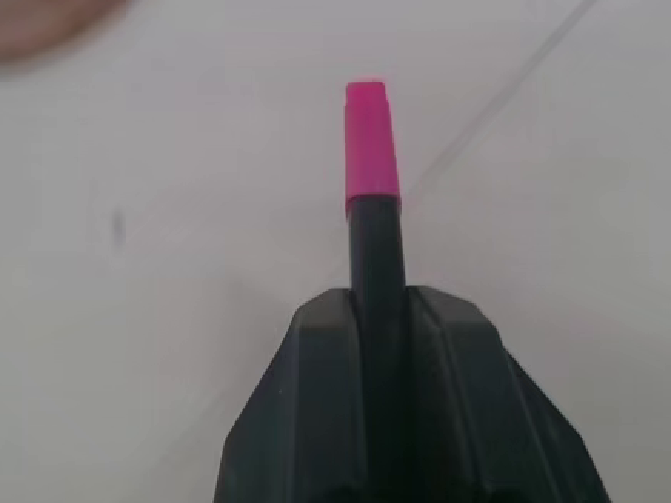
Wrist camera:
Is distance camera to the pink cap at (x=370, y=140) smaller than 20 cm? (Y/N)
Y

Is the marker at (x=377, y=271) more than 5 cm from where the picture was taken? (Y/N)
Y

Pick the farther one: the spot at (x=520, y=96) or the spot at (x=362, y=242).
The spot at (x=520, y=96)

